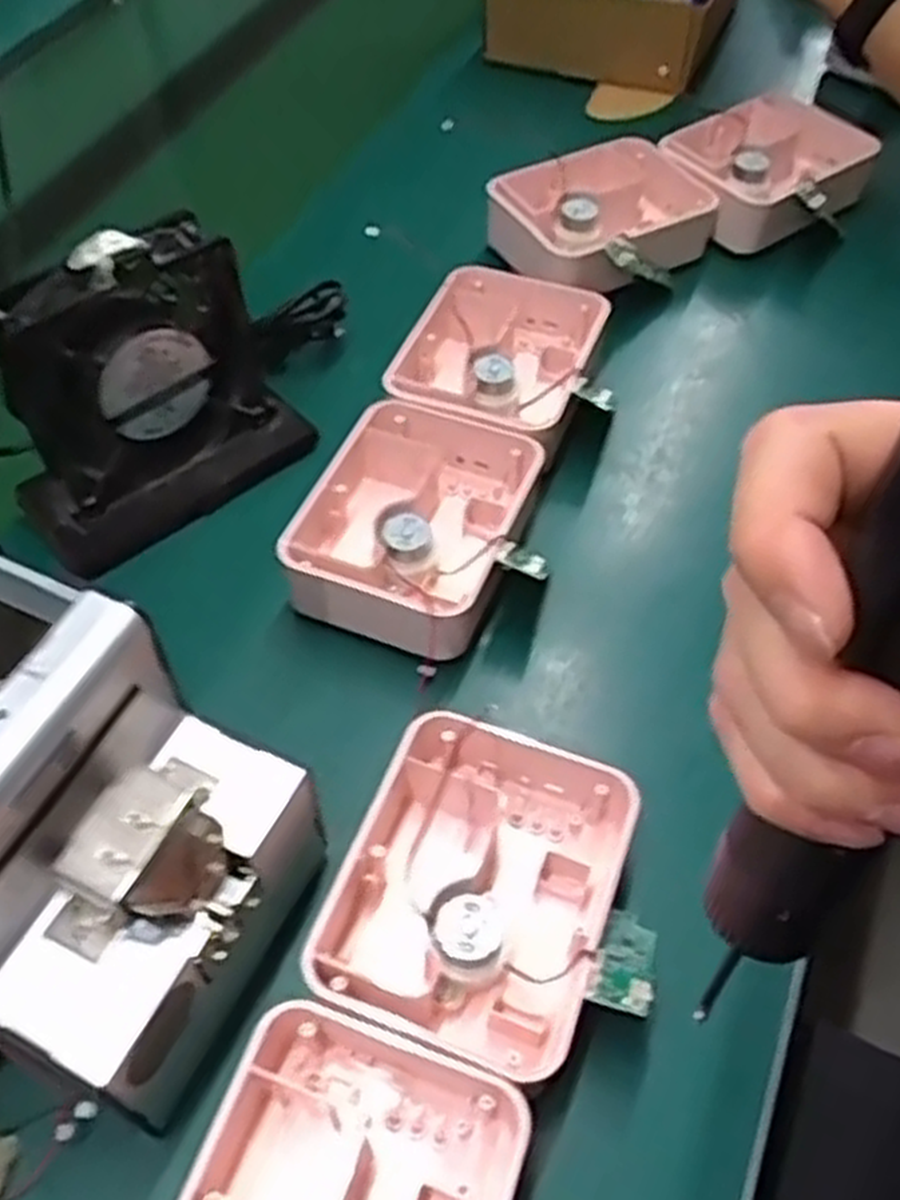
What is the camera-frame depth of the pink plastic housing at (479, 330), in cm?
59.5
